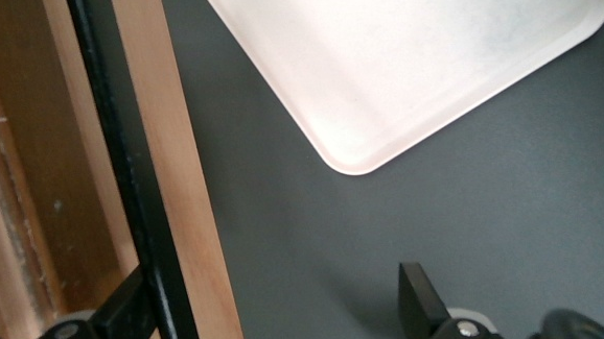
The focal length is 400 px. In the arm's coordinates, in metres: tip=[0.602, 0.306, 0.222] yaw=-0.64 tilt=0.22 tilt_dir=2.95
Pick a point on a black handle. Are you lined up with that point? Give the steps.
Black handle: pixel (119, 151)
Spot straight below the gripper: (342, 132)
Error right in the picture ≈ -0.038 m
Error up in the picture ≈ 0.055 m, after correcting for the viewing angle (in raw pixels, the point is below the landing spot)
Picture right, in the arm's axes = (cos(yaw), sin(yaw)) = (cos(-0.64), sin(-0.64)) = (0.802, -0.597)
Picture up, in the arm's axes = (-sin(yaw), cos(yaw)) = (0.597, 0.802)
Move = error right · picture right + error up · picture up = -0.038 · (0.802, -0.597) + 0.055 · (0.597, 0.802) = (0.002, 0.067) m
Goal = tip + move = (0.602, 0.306) + (0.002, 0.067) = (0.604, 0.373) m
Length of the move = √(0.002² + 0.067²) = 0.067 m
Lined up (within 0.02 m)? 0.067 ≥ 0.02, so no
